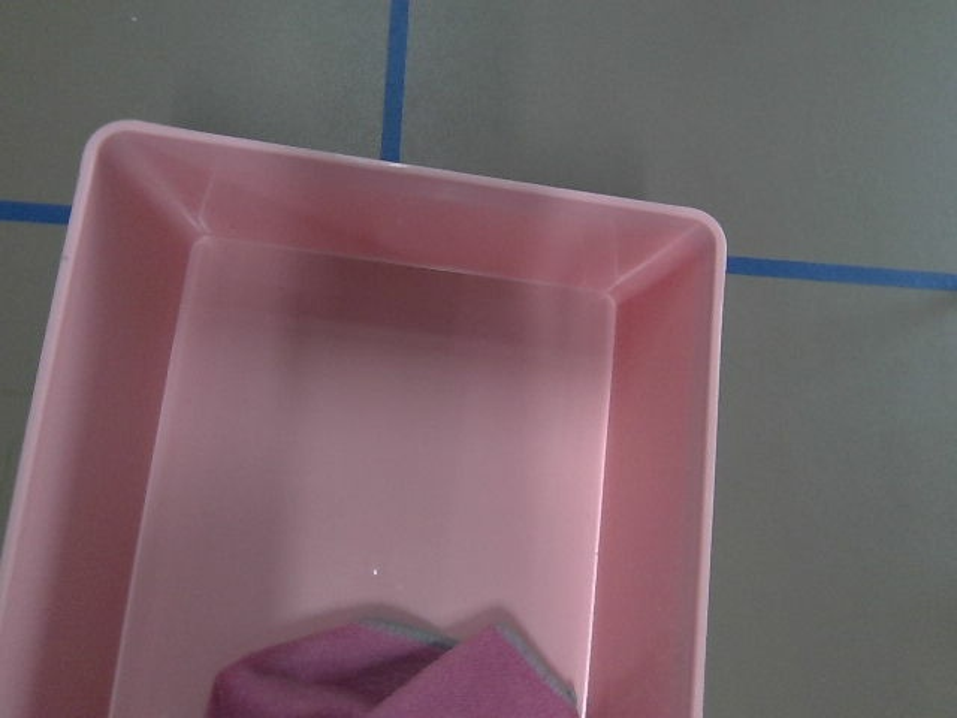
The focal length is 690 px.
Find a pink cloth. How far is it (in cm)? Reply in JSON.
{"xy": [392, 676], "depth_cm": 33.0}
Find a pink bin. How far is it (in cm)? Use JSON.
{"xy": [664, 389], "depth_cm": 30.7}
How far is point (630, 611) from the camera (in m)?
0.311
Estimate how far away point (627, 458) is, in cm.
33.6
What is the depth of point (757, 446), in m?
0.375
